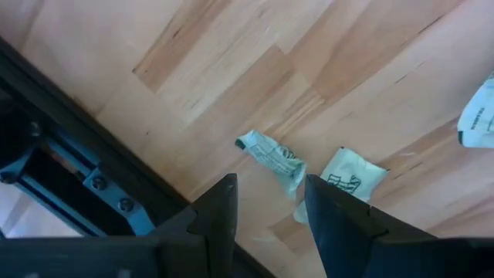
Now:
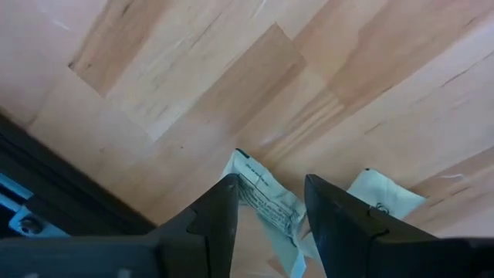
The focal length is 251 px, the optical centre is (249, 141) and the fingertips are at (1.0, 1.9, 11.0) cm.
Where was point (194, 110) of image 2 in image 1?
[218, 103]
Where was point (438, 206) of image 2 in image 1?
[399, 178]
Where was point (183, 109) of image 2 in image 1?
[209, 103]
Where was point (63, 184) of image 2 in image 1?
[119, 157]
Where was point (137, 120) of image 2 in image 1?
[176, 111]
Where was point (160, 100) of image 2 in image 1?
[193, 96]
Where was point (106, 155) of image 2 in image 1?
[150, 137]
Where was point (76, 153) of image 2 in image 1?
[128, 135]
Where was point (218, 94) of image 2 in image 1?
[234, 92]
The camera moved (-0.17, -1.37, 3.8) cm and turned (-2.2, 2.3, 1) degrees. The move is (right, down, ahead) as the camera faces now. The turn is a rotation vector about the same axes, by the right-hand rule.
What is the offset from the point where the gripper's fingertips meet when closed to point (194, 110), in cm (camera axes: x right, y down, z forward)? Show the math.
Match in image 1: (218, 103)
Lens distortion: small, but the parallax is too slight for a reliable depth
Depth ≈ 9.7 cm
Right of the camera = (x - centre x) × depth / focal length = (194 - 249) × 9.7 / 251 = -2.1 cm
Down from the camera = (y - centre y) × depth / focal length = (110 - 141) × 9.7 / 251 = -1.2 cm
From the fingertips = (right, down, depth) - fingertips = (-2.1, -1.2, 9.7) - (1.0, 1.9, 11.0) = (-3.1, -3.1, -1.3) cm
Is that point where the fingertips would close? no
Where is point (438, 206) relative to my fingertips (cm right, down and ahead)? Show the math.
Match in image 1: (399, 178)
Lens distortion: small
Corrected for the turn = (399, 178) rotated by (2.2, -2.3, -1) degrees = (386, 165)
Parallax in x = 386 - 438 = -52 px
Pixels from centre = 386 - 249 = 137 px
Depth = (focal length × move right - pixels from centre × move ahead) / parallax = (251 × (-0.17) - 137 × 3.8) / (-52) = (-42.67 - 520.6) / (-52) = -563.27 / (-52) = 10.8 cm
Right of the camera = (x - centre x) × depth / focal length = (438 - 249) × 10.8 / 251 = 8.1 cm
Down from the camera = (y - centre y) × depth / focal length = (206 - 141) × 10.8 / 251 = 2.8 cm
From the fingertips = (right, down, depth) - fingertips = (8.1, 2.8, 10.8) - (1.0, 1.9, 11.0) = (7.1, 0.9, -0.2) cm
Is that point where the fingertips would close? no
